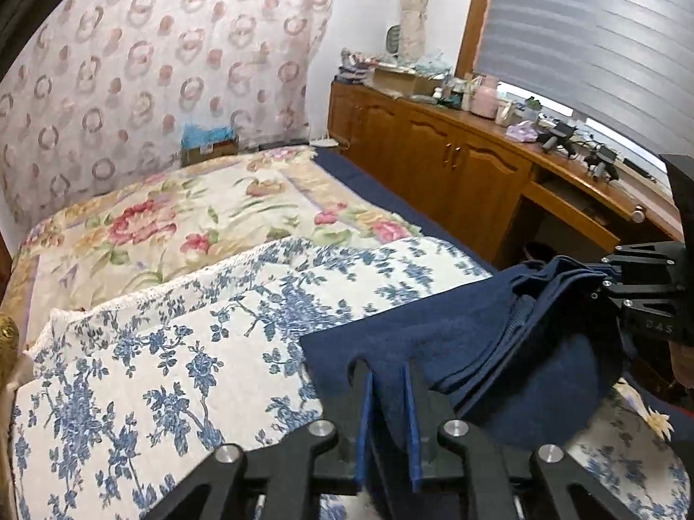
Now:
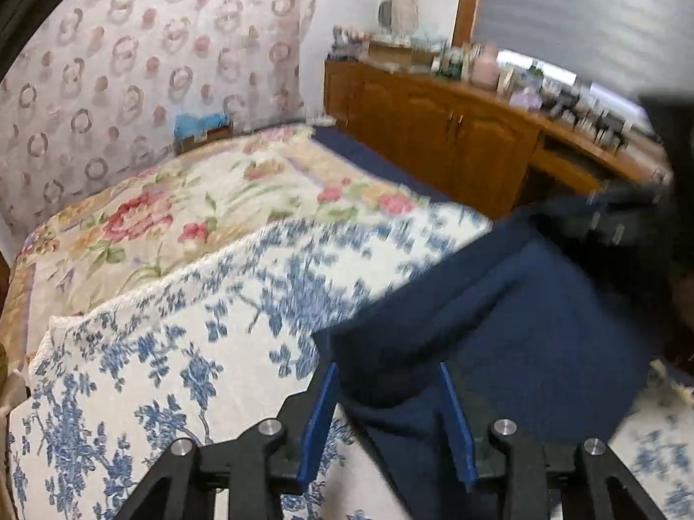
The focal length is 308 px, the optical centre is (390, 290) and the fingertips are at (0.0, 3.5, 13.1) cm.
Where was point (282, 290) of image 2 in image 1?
[276, 303]
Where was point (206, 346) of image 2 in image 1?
[209, 345]
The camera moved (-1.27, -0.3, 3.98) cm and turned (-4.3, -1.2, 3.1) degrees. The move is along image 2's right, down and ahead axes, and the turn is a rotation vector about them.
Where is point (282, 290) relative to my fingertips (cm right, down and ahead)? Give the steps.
Match in image 1: (276, 303)
Lens distortion: small
Corrected for the turn = (276, 303) rotated by (4.3, 1.2, -3.1) degrees = (284, 286)
Disparity in y = 286 − 290 = -4 px, too small to triangulate
Estimated depth ≈ 22.3 cm
Right of the camera ≈ -8.2 cm
Down from the camera ≈ 0.0 cm
Offset = (right, down, depth) − fingertips = (-8.2, 0.0, 22.3) − (0.0, 3.5, 13.1) = (-8.2, -3.5, 9.2) cm
Between the fingers? no
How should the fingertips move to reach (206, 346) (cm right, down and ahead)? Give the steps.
Match in image 1: (209, 345)
Lens distortion: noticeable, but triangulation still works here
Corrected for the turn = (209, 345) rotated by (4.3, 1.2, -3.1) degrees = (222, 330)
Disparity in x = 222 − 206 = 16 px
Pixels from centre = 222 − 390 = -168 px
Depth = (focal length × move right − pixels from centre × move ahead) / disparity = (308 × (-1.27) − (-168) × 3.98) / 16 = (-391.16 − (-668.64)) / 16 = 277.48 / 16 = 17.3 cm
Right of the camera ≈ -12.0 cm
Down from the camera ≈ 3.7 cm
Offset = (right, down, depth) − fingertips = (-12.0, 3.7, 17.3) − (0.0, 3.5, 13.1) = (-12.0, 0.2, 4.2) cm
Between the fingers? no
